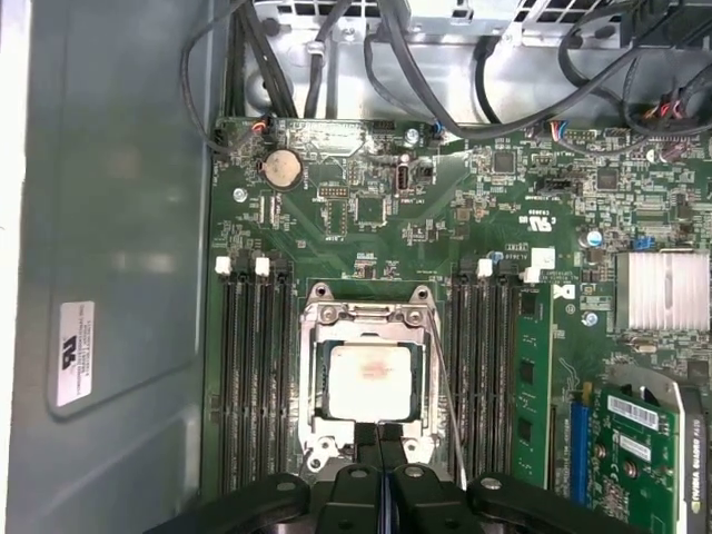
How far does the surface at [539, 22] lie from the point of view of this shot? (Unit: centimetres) About 25.4 cm from the camera.
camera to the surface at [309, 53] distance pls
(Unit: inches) Approximately 10.4 in.
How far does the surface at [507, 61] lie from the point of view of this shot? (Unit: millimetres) Around 261 mm.
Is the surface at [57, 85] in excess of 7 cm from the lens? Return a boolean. true
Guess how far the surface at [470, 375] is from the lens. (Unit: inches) 9.4 in or so.
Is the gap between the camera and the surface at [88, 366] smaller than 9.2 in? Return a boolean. true
